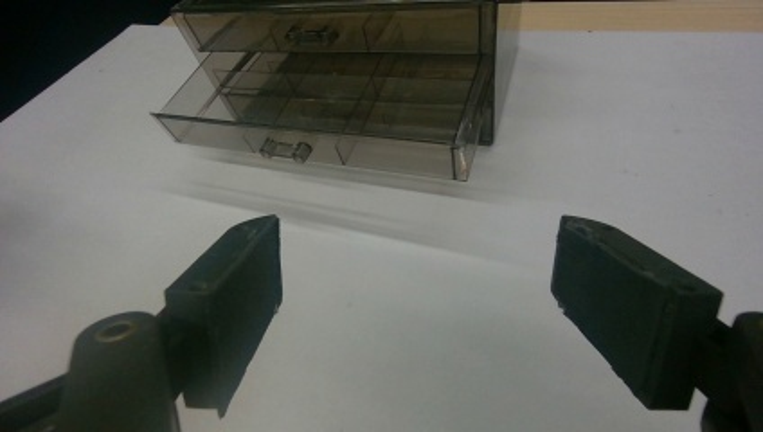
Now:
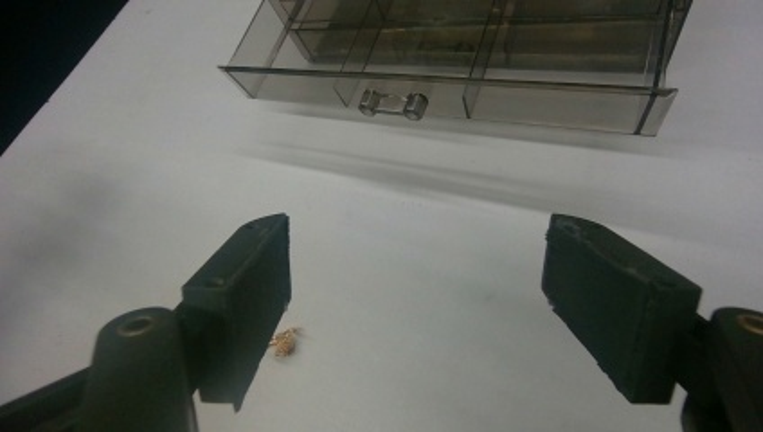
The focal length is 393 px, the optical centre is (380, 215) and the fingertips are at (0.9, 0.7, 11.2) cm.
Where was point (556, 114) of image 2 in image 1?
[400, 162]
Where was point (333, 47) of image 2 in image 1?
[256, 110]
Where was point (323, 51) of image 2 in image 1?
[248, 113]
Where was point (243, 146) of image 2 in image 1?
[167, 184]
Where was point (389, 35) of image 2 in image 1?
[298, 103]
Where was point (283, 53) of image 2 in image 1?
[212, 109]
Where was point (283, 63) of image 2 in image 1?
[208, 116]
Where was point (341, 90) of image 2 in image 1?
[249, 139]
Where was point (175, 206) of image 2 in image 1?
[94, 233]
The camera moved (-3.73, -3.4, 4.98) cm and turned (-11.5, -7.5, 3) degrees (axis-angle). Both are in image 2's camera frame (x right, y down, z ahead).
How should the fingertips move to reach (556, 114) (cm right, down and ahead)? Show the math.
Same point in image 1: (400, 162)
Lens distortion: small
With the camera's turn undone = (400, 162) rotated by (11.5, 7.5, -3) degrees = (450, 74)
Parallax in x = 450 - 556 = -106 px
Pixels from centre = 450 - 380 = 70 px
Depth = (focal length * move right - pixels from centre * move ahead) / parallax = (393 * (-3.73) - 70 * 4.98) / (-106) = (-1465.89 - 348.6) / (-106) = -1814.49 / (-106) = 17.1 cm
Right of the camera = (x - centre x) * depth / focal length = (556 - 380) * 17.1 / 393 = 7.7 cm
Down from the camera = (y - centre y) * depth / focal length = (114 - 215) * 17.1 / 393 = -4.4 cm
From the fingertips = (right, down, depth) - fingertips = (7.7, -4.4, 17.1) - (0.9, 0.7, 11.2) = (6.8, -5.1, 5.9) cm
Would closing now pinch that exact spot? no
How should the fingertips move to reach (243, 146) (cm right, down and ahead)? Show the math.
Same point in image 1: (167, 184)
Lens distortion: small
With the camera's turn undone = (167, 184) rotated by (11.5, 7.5, -3) degrees = (221, 116)
Parallax in y = 116 - 146 = -30 px
Pixels from centre = 116 - 215 = -99 px
Depth = (focal length * move down - pixels from centre * move ahead) / parallax = (393 * (-3.4) - (-99) * 4.98) / (-30) = (-1336.2 - (-493.02)) / (-30) = -843.18 / (-30) = 28.1 cm
Right of the camera = (x - centre x) * depth / focal length = (243 - 380) * 28.1 / 393 = -9.8 cm
Down from the camera = (y - centre y) * depth / focal length = (146 - 215) * 28.1 / 393 = -4.9 cm
From the fingertips = (right, down, depth) - fingertips = (-9.8, -4.9, 28.1) - (0.9, 0.7, 11.2) = (-10.7, -5.6, 16.9) cm
Would closing now pinch that exact spot? no
